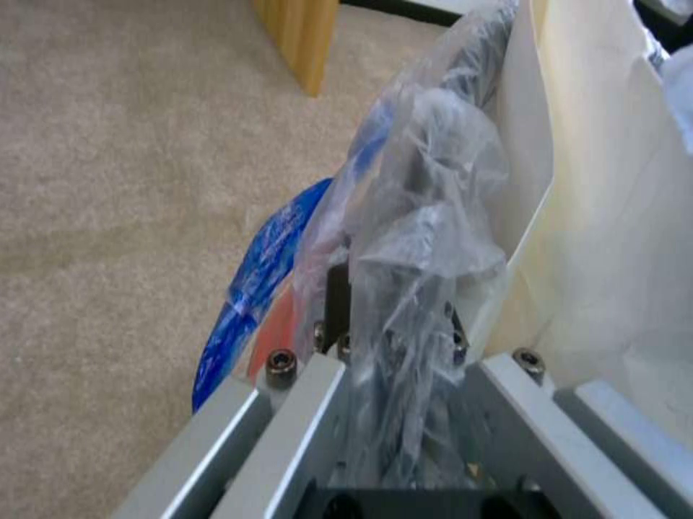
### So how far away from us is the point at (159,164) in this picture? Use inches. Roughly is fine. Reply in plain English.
The camera sees the point at (159,164) at a depth of 21 inches.

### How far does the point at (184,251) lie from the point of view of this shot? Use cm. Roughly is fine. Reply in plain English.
The distance from the camera to the point at (184,251) is 48 centimeters.

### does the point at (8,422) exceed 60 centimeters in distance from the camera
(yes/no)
No.

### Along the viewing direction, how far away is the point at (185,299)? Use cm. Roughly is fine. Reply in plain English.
The point at (185,299) sits 44 centimeters from the camera.

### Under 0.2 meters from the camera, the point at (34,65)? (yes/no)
No.

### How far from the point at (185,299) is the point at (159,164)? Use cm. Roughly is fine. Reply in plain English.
Going straight from the point at (159,164) to the point at (185,299) covers 20 centimeters.

